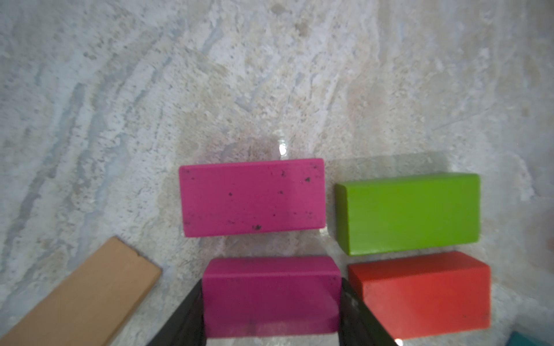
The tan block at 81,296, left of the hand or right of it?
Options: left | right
left

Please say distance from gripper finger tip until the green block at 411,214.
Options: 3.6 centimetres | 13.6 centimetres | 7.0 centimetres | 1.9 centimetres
7.0 centimetres

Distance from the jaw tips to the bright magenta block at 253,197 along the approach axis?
0.6 centimetres.

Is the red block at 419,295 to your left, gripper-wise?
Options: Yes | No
No

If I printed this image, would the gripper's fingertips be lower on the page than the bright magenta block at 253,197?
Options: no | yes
yes

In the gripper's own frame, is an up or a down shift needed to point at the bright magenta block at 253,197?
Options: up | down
up

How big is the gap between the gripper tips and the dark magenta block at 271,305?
1.2 centimetres.

